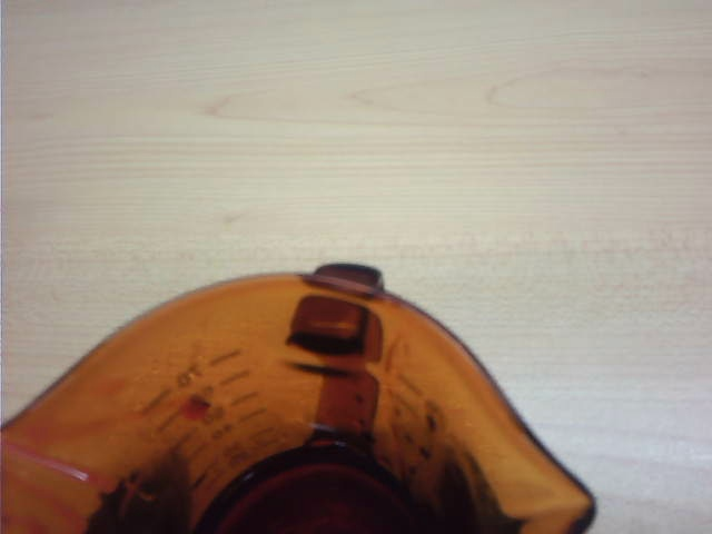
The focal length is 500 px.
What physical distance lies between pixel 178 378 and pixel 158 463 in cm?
1.3

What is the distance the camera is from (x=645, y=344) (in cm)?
13.3

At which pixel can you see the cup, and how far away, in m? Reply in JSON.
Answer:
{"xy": [312, 377], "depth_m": 0.090}

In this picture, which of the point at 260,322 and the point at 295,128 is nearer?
the point at 260,322

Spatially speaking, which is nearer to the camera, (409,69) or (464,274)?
(464,274)

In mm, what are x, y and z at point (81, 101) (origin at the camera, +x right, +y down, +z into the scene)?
(-143, -83, 259)

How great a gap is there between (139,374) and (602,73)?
0.226 metres

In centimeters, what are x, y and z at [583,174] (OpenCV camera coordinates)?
(7.9, -3.2, 18.1)

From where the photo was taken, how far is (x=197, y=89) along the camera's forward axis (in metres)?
0.255

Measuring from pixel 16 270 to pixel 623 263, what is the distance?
0.201 meters

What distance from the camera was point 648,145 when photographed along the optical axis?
187 mm

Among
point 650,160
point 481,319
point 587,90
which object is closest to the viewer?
point 481,319

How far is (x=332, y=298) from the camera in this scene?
8.6cm

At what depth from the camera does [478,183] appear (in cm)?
18.3

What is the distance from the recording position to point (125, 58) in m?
0.289

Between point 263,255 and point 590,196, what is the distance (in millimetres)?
113

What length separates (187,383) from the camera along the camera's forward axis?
8.2cm

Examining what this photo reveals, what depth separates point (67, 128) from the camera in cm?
24.2
